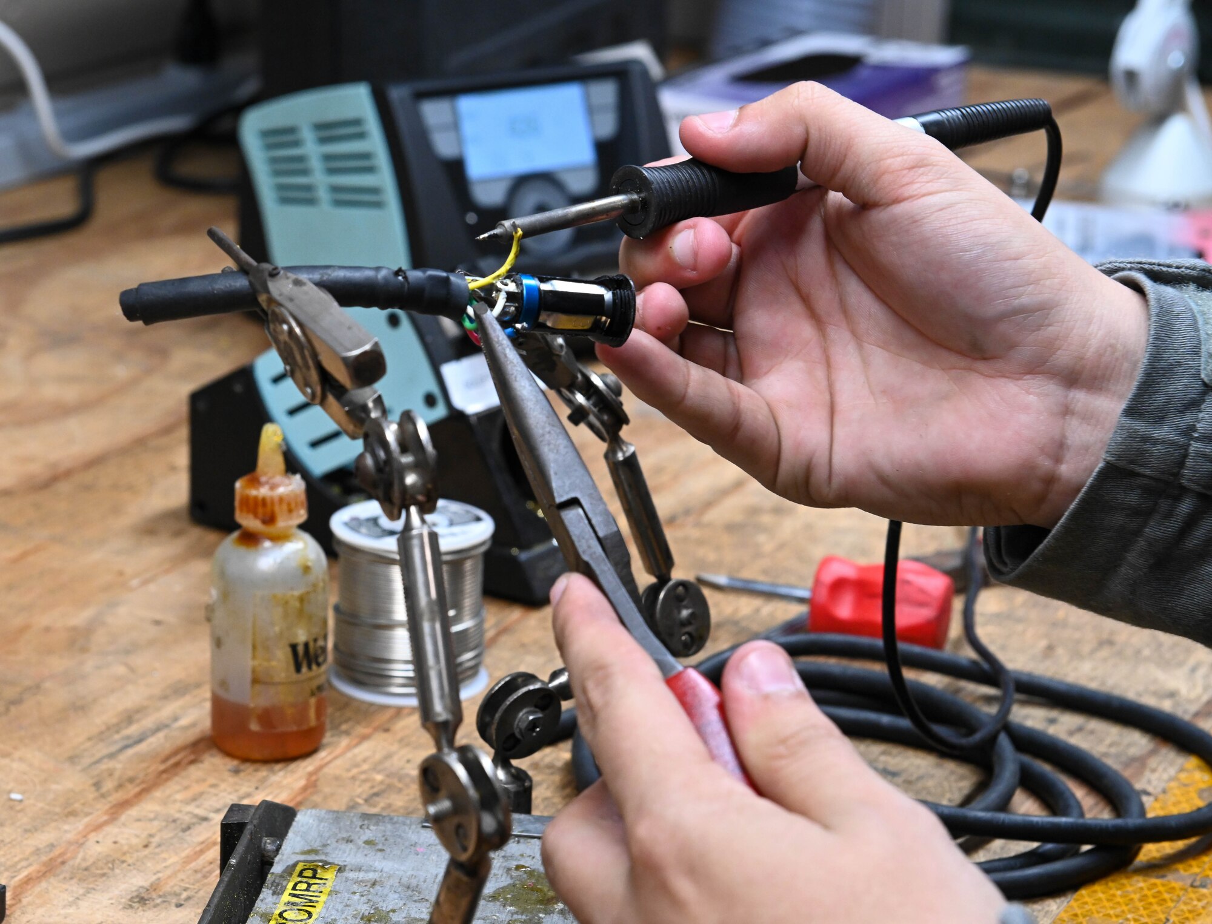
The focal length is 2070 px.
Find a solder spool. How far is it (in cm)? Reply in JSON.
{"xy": [385, 607], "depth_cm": 81.4}
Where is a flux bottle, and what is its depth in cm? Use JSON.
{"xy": [268, 617], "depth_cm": 76.3}
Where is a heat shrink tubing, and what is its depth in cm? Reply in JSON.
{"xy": [326, 278], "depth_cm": 60.1}
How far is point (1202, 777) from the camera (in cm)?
78.4
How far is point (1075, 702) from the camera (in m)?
0.820
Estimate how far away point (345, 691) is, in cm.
83.1
